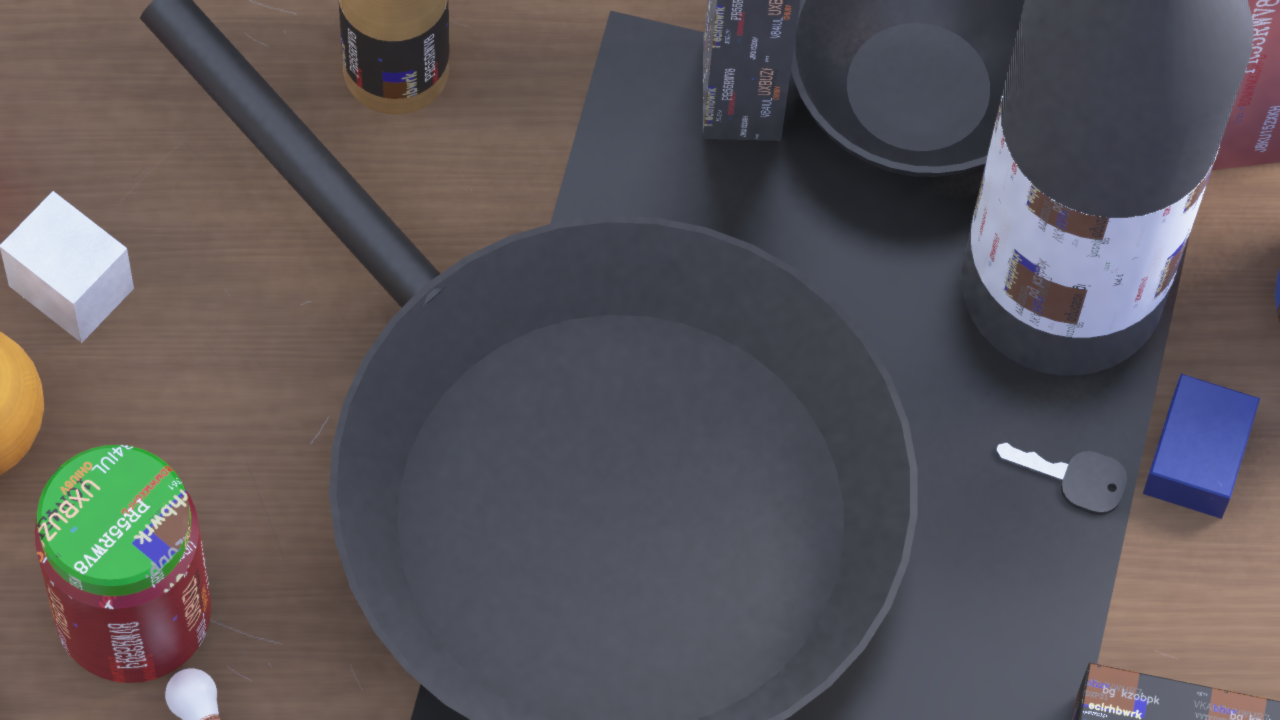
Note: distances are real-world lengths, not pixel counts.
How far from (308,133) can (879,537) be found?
29.2cm

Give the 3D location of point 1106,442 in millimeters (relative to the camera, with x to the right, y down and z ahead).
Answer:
(197, 35, 1850)

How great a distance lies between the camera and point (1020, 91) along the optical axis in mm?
1688

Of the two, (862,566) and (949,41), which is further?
(949,41)

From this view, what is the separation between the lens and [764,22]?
1.802 m

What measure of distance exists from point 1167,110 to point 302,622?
1.391 ft

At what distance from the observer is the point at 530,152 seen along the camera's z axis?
6.221 ft

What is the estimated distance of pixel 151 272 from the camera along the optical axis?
1.867 m

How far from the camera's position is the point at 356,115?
1.901 metres

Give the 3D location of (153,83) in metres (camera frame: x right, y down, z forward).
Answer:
(-0.211, -0.120, 1.904)

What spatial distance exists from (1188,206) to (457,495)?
1.074 feet

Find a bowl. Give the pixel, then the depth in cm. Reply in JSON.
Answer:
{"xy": [906, 78], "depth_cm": 191.2}

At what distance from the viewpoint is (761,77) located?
1847 millimetres

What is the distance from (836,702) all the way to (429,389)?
215mm

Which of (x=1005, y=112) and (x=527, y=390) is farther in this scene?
(x=527, y=390)

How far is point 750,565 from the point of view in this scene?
71.58 inches

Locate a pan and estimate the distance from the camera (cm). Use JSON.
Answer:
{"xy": [598, 454], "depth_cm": 183.6}

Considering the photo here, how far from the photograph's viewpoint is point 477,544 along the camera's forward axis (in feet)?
5.964
